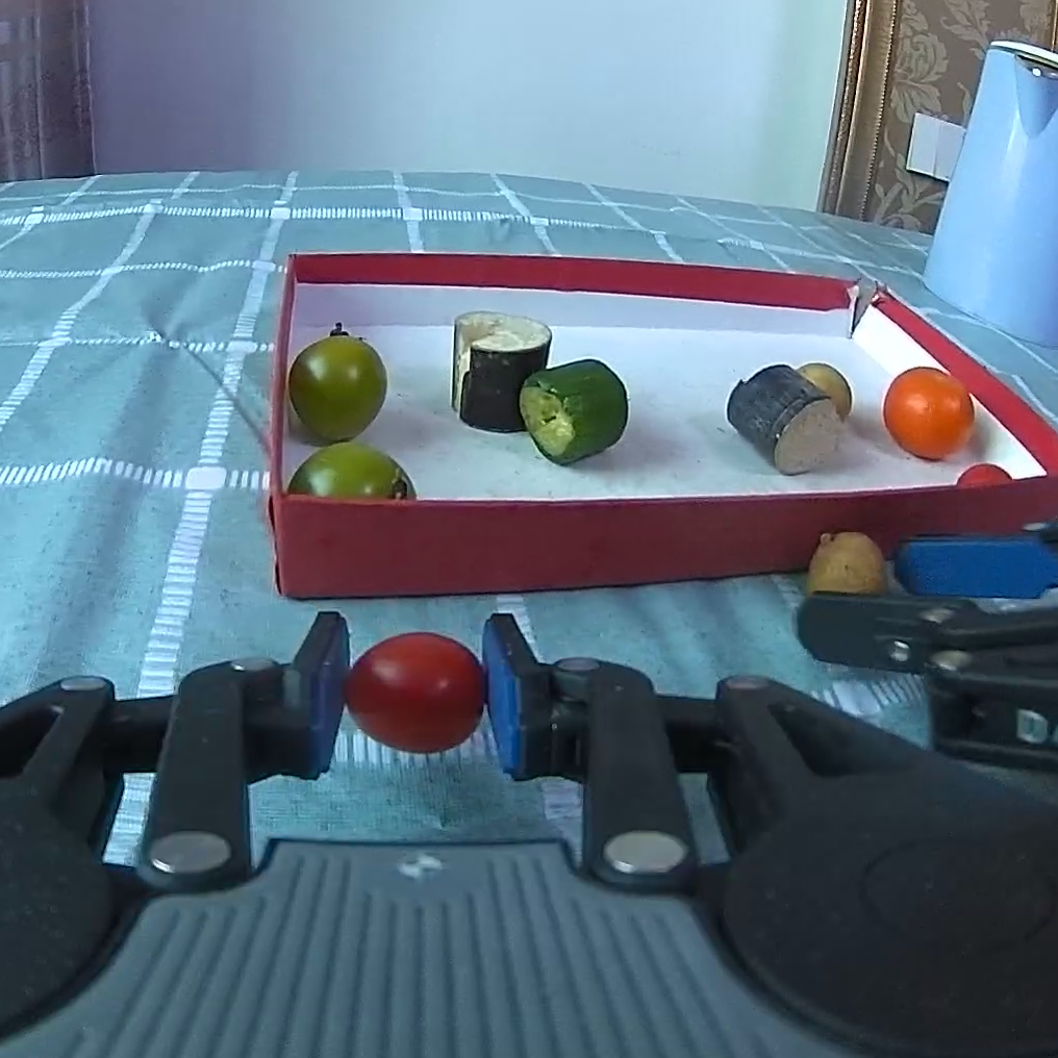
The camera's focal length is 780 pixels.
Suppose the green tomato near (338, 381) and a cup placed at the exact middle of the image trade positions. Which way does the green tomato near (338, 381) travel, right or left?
Right
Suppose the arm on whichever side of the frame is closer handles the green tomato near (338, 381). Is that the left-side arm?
Yes
